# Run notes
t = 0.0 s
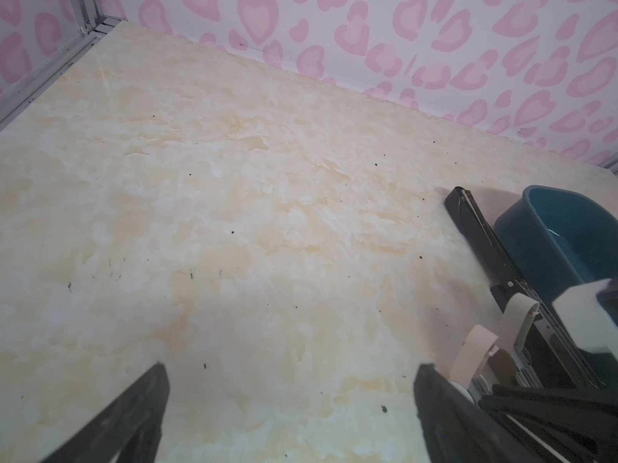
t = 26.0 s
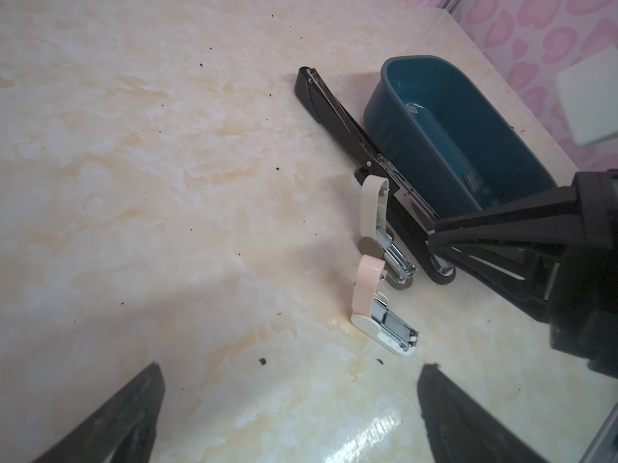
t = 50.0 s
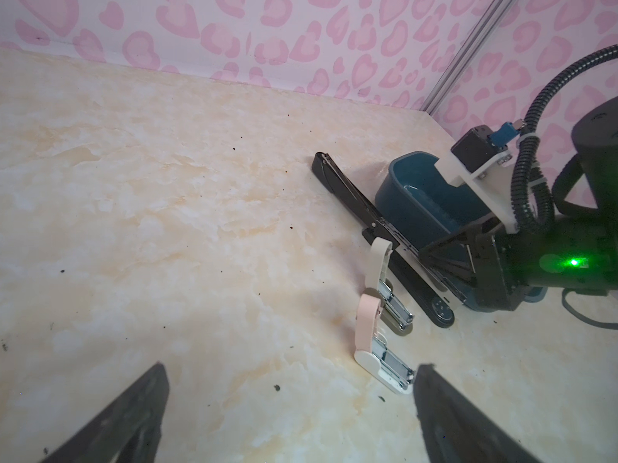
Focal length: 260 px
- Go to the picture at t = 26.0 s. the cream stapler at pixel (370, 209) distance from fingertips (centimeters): 16.7
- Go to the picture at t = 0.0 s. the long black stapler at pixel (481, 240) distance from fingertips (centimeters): 36.0
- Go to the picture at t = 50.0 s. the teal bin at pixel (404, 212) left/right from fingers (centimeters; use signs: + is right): 16.7
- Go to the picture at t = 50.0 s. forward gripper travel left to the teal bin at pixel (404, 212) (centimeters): 27.0
